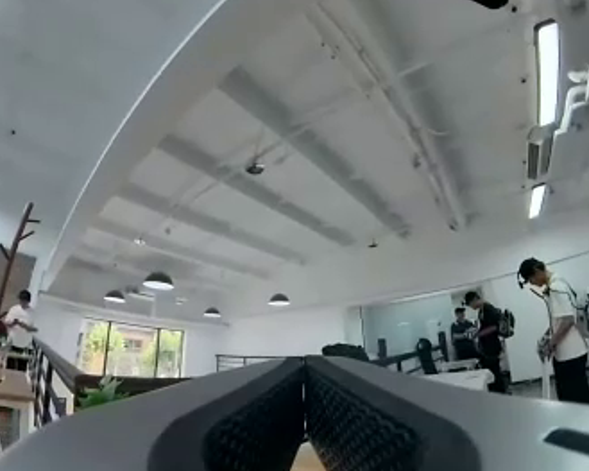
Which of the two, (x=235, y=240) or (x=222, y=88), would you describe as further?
(x=235, y=240)

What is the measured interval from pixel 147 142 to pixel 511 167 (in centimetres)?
480.0

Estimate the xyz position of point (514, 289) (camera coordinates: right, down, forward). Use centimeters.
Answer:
(431.8, 109.2, 439.6)

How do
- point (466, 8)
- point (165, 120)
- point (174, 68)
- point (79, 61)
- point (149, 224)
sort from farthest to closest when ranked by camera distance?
point (149, 224) → point (79, 61) → point (466, 8) → point (165, 120) → point (174, 68)

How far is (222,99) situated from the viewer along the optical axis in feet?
9.43

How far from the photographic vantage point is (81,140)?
10.452 ft

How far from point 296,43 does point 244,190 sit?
8.533 feet

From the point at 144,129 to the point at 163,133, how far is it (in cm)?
10.4

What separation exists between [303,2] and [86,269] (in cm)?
800.2

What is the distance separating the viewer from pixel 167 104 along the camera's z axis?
111.4cm

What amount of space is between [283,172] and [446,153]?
2.45 meters

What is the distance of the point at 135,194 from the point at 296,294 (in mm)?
4666

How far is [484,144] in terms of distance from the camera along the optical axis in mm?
3143

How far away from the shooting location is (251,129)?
3.35m

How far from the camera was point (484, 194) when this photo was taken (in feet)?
14.15

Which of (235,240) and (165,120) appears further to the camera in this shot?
(235,240)

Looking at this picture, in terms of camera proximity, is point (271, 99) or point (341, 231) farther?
point (341, 231)

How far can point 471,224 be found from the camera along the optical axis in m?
5.22

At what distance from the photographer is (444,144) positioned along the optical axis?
3.21 meters

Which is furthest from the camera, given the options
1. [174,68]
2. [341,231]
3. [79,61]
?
[341,231]

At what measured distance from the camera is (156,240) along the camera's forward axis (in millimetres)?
5825

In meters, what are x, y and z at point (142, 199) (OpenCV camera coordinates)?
(-2.693, -0.621, 4.422)

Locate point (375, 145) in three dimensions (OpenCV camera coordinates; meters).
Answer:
(1.090, -1.215, 3.464)
